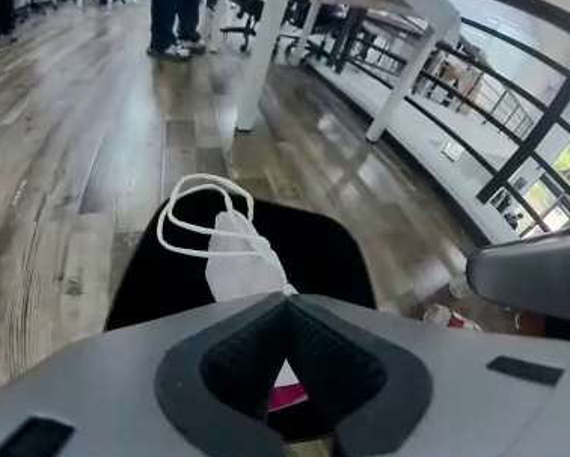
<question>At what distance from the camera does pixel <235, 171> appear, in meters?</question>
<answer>about 0.652 meters</answer>
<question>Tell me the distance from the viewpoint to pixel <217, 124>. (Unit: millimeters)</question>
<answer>about 768 millimeters</answer>
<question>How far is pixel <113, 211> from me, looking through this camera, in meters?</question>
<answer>about 0.454 meters</answer>
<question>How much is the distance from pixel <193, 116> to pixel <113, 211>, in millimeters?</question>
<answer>about 491 millimeters</answer>
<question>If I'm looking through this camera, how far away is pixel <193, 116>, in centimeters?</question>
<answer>about 75.4 centimeters</answer>
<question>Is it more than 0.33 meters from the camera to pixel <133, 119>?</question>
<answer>yes</answer>
